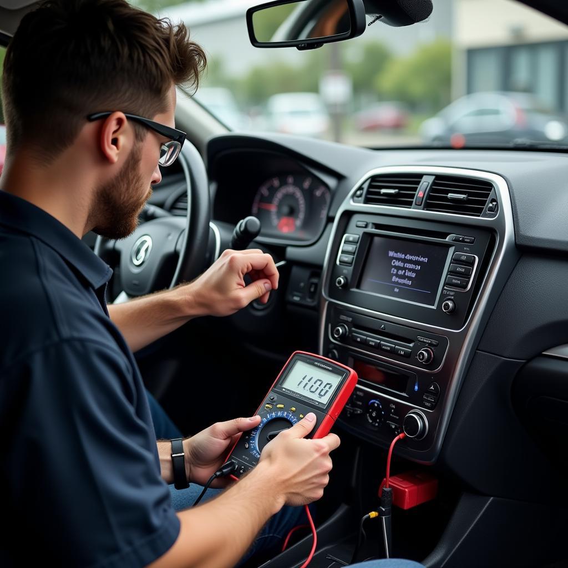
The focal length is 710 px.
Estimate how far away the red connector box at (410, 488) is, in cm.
187.0
